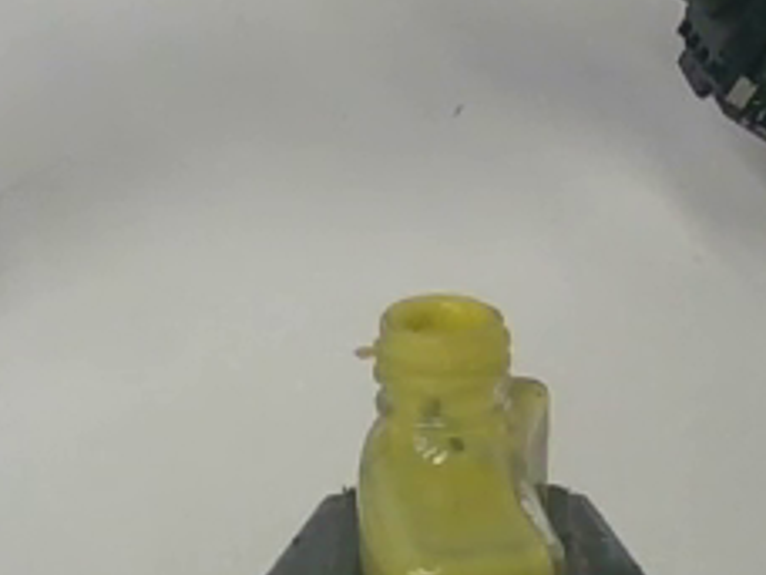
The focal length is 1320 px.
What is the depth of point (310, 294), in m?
0.530
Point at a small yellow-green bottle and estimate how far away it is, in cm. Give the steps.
Position in the image: (461, 559)
Opposite edges: (364, 558), (559, 558)
Size in pixels = 559 - 364 = 195 px
Actual size ≈ 1.7 cm
Distance = focal length · actual size / size in pixels = 1320 · 1.7 / 195 = 11.5 cm
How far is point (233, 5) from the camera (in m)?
0.639
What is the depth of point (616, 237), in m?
0.526
